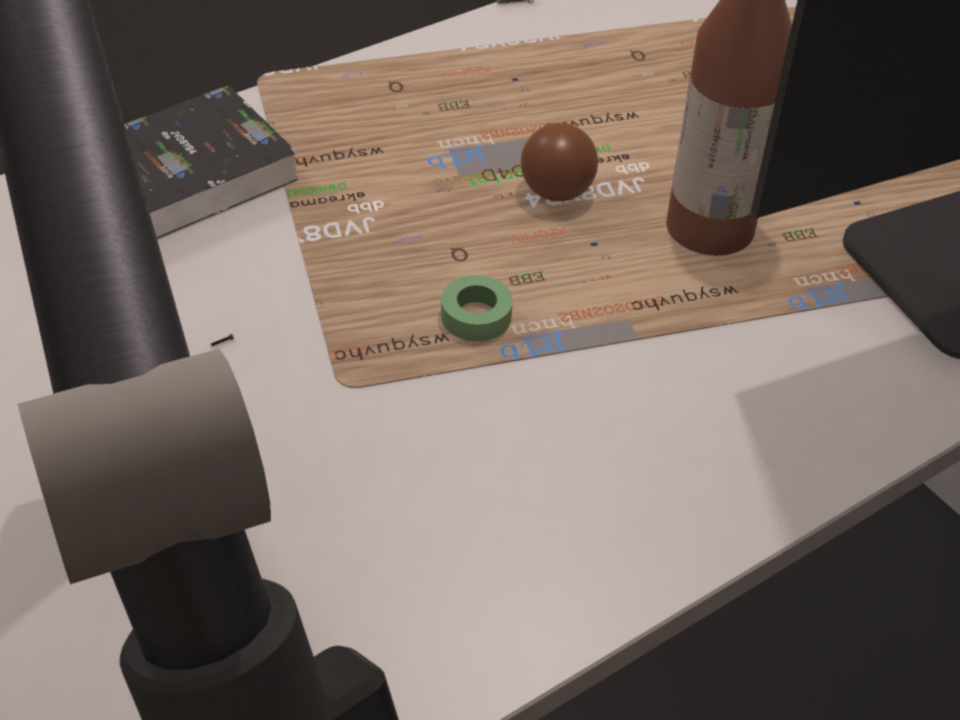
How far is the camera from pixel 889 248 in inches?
46.21

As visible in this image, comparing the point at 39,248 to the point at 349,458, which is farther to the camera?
the point at 349,458

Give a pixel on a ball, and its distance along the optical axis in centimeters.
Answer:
(559, 162), 116.9 centimeters

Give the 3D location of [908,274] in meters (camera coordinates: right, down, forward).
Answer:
(0.352, -0.070, 1.152)

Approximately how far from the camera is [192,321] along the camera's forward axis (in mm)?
1105

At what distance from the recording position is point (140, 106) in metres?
2.39

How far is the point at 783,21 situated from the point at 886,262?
238mm

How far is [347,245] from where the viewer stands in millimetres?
1170

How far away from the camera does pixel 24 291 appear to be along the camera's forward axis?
3.684 ft

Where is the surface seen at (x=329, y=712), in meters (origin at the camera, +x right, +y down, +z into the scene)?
(-0.058, 0.135, 0.537)

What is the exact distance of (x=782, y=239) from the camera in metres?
1.19

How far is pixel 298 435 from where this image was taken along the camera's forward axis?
1027mm

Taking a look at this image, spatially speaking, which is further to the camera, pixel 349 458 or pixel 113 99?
pixel 349 458

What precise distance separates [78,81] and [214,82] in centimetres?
195.7

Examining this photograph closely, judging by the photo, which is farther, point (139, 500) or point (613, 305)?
point (613, 305)

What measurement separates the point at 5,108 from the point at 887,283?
2.593 feet

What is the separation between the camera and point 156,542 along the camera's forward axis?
1.526 ft

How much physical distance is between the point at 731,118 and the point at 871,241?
19.2 cm
